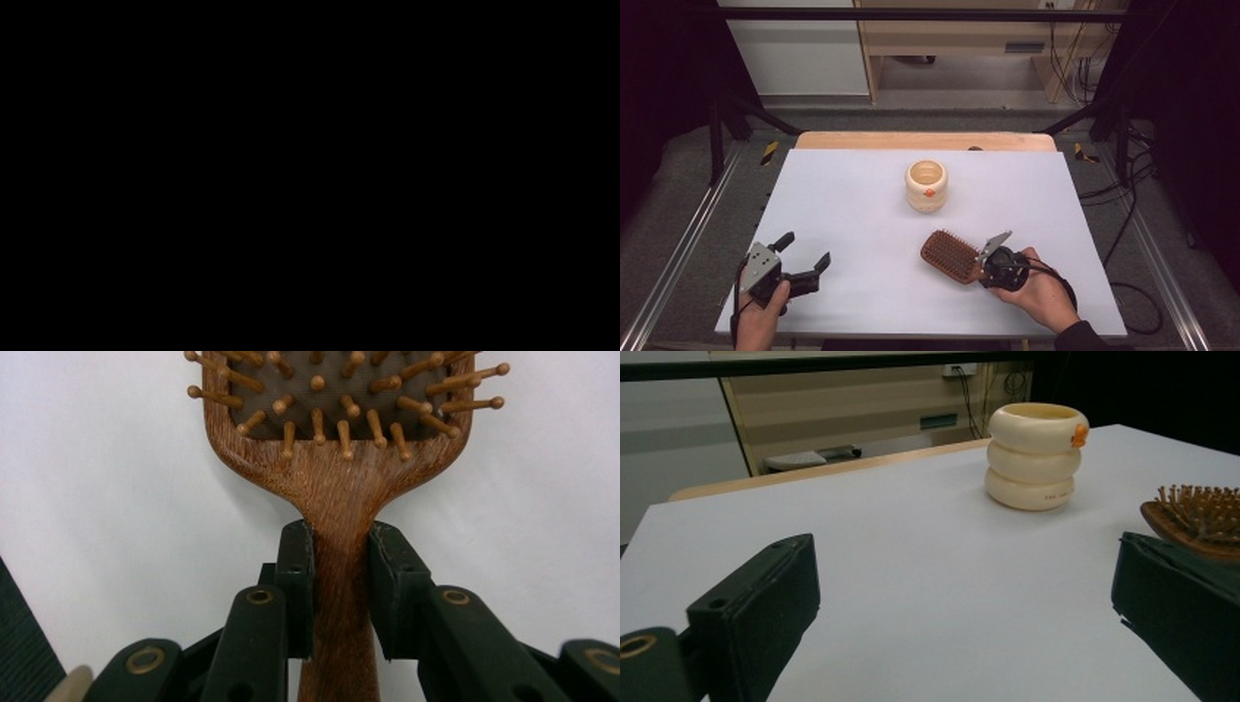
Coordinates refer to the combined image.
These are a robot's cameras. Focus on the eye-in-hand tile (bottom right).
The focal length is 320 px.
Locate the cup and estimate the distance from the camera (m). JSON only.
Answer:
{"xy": [1035, 457], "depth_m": 0.316}

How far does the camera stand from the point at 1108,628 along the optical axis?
8.44 inches

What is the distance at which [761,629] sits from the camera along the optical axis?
65mm

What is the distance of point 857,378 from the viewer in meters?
1.362

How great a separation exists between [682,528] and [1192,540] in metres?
0.460

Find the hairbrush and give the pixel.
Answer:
(1198,518)

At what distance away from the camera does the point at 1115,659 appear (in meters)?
0.193

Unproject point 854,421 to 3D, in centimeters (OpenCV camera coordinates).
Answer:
(-34.4, -47.9, 145.6)

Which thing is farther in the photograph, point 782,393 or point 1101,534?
point 782,393

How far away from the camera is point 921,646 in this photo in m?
0.202

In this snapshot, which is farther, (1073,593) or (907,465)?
(907,465)

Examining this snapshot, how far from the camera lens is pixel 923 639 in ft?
0.677

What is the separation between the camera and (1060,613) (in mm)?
226

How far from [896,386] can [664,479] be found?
3.314 feet

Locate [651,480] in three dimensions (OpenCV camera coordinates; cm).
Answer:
(-104.2, -17.0, 117.6)

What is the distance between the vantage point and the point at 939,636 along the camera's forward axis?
20.9 cm

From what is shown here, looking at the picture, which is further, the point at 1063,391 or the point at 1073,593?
the point at 1063,391

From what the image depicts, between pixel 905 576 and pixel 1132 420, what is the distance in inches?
62.92

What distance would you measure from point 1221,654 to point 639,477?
5.181 feet
